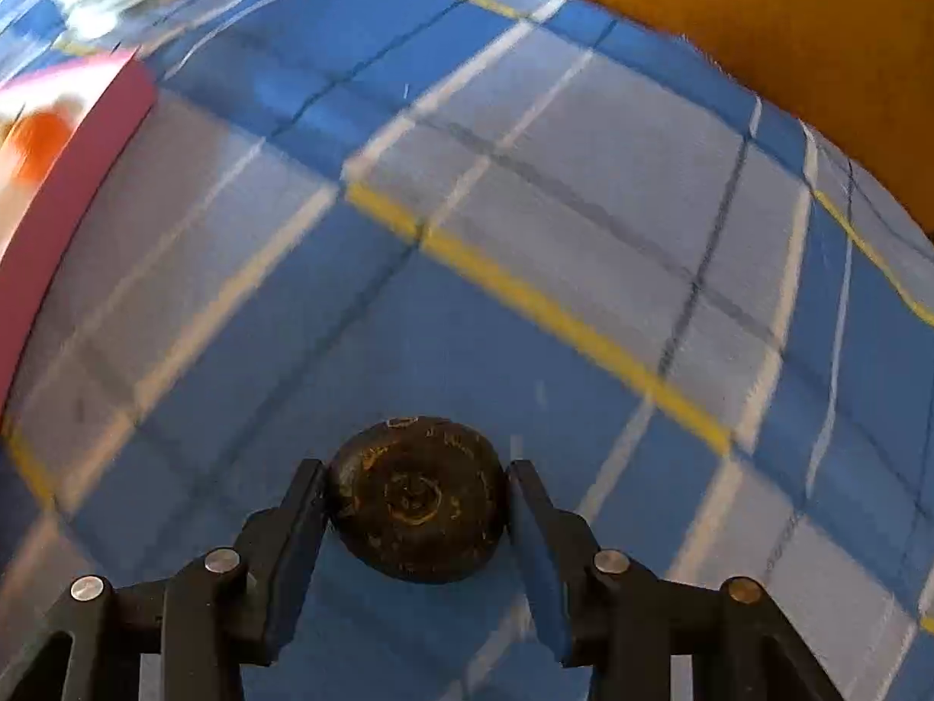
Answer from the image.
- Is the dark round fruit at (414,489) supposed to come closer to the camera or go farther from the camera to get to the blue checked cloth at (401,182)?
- Farther.
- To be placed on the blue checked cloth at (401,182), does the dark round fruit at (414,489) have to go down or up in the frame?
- Up.
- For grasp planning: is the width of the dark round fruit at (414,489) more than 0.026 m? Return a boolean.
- True
